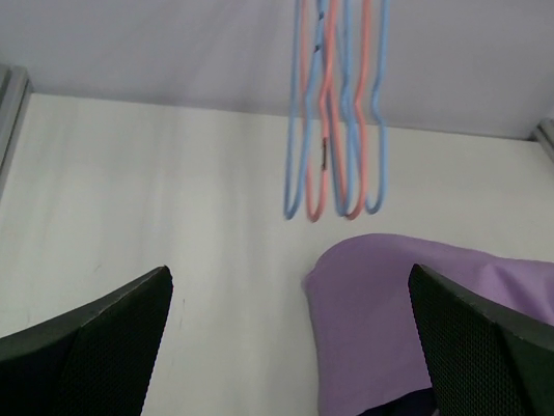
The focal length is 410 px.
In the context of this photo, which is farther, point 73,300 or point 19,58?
point 19,58

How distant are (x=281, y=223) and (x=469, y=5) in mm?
466

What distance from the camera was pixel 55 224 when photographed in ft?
1.74

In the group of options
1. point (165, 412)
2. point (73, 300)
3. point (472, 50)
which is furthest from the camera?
point (472, 50)

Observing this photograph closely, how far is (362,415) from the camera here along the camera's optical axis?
14.24 inches

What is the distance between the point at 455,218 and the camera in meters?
0.67

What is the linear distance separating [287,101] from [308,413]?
53.4 cm

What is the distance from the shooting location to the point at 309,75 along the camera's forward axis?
2.289ft

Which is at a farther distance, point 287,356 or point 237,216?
point 237,216

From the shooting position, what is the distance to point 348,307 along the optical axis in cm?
42.7

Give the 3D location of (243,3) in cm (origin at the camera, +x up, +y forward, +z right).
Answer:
(30.5, 61.2, -5.0)

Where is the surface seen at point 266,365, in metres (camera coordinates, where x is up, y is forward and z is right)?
(-0.181, 0.458, -0.013)

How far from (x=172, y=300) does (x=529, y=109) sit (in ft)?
2.69

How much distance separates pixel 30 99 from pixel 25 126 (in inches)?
2.58

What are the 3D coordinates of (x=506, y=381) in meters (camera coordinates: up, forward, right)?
(-0.036, 0.081, 0.048)

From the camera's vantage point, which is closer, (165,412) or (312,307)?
(165,412)

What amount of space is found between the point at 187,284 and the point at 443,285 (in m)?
0.43

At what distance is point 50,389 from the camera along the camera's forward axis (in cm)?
7.7

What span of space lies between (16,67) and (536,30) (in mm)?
873

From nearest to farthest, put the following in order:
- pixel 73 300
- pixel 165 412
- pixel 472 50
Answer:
pixel 165 412, pixel 73 300, pixel 472 50

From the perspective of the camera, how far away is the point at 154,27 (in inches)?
24.78

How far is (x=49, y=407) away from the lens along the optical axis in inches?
3.03

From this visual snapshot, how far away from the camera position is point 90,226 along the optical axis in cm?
53.7
